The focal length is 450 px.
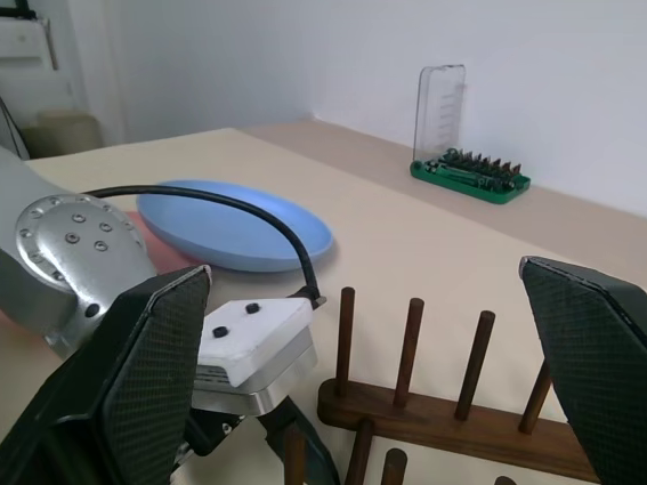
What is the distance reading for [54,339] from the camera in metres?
0.195

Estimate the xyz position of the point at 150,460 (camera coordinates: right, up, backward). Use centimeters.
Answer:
(-2.6, -3.3, -6.7)

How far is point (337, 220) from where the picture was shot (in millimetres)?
531

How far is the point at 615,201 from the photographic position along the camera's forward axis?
23.77 inches

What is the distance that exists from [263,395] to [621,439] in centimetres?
11.0

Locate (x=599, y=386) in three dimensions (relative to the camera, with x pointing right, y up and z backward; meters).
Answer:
(0.046, -0.024, -0.075)

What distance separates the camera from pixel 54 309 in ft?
0.607

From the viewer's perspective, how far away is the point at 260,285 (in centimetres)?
40.0

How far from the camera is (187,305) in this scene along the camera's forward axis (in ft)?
0.286

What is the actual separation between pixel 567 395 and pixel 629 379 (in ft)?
0.062

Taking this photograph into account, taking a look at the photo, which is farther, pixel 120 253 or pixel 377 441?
pixel 377 441

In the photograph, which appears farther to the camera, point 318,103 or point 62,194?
point 318,103

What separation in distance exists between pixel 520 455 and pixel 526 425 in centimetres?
1.7

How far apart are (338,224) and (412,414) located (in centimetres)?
28.8

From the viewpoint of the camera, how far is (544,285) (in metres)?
0.094

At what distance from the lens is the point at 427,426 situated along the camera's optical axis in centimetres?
26.1

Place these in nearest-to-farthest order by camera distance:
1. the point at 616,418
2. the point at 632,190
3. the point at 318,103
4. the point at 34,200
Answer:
the point at 616,418 < the point at 34,200 < the point at 632,190 < the point at 318,103

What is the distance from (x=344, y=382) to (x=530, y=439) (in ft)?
0.362

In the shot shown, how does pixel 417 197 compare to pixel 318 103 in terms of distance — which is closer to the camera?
pixel 417 197

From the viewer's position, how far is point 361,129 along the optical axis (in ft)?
2.897

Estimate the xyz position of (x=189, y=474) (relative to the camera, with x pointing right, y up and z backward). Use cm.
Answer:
(-7.3, -12.6, -24.2)

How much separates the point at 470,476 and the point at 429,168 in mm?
488

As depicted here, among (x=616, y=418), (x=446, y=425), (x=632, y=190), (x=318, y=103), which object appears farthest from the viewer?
(x=318, y=103)
